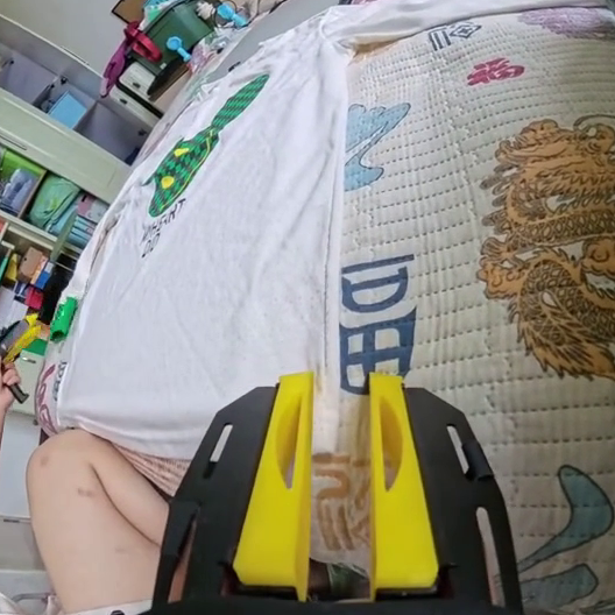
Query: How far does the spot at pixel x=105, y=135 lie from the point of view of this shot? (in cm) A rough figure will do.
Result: 338 centimetres.
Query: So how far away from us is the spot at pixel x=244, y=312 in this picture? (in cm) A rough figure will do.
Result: 33 centimetres.
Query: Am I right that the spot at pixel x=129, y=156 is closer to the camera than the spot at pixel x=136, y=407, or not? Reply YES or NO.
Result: NO.
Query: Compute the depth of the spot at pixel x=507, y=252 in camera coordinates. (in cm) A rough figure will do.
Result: 20 centimetres.
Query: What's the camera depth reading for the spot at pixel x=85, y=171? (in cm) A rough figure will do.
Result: 303 centimetres.
